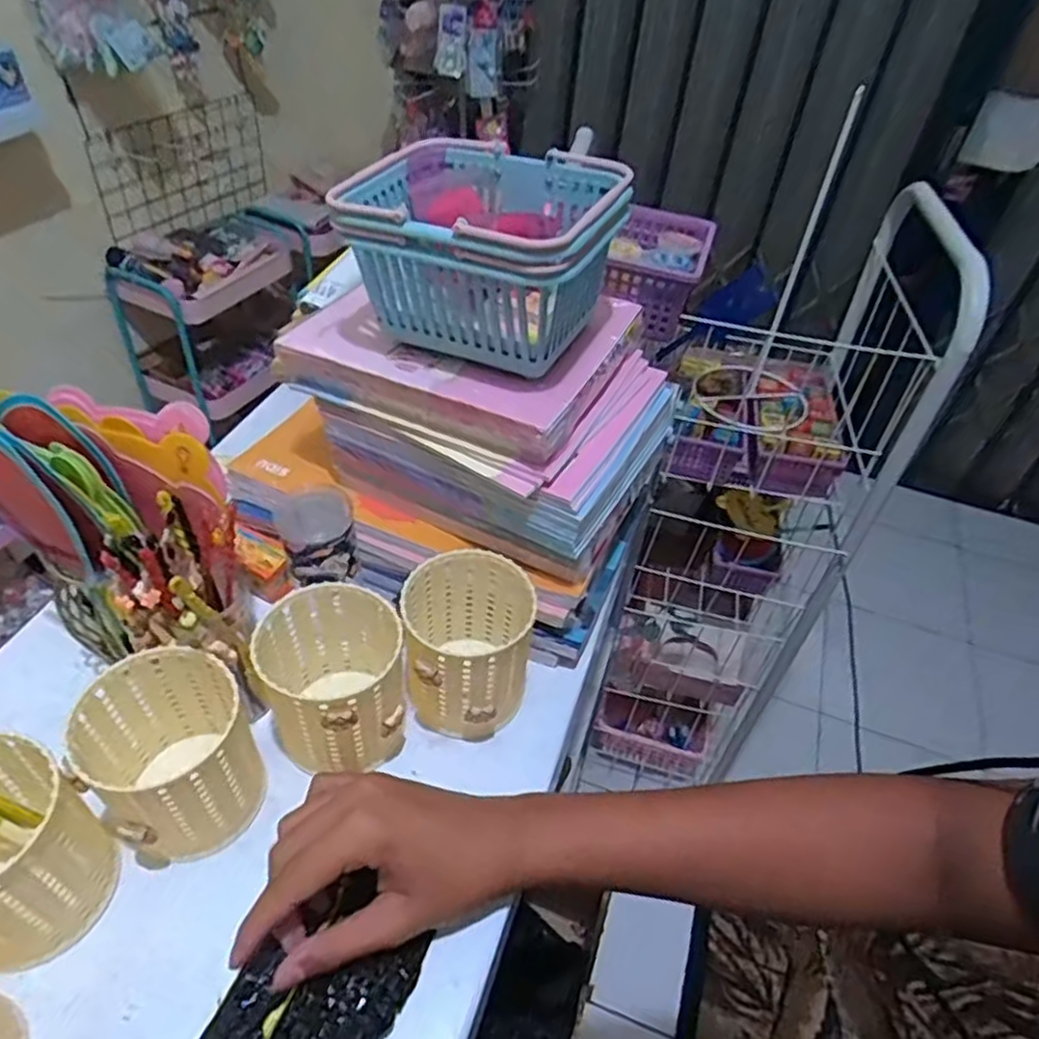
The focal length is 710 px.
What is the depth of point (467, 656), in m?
0.44
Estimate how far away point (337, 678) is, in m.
0.41
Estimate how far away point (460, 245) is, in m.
0.40
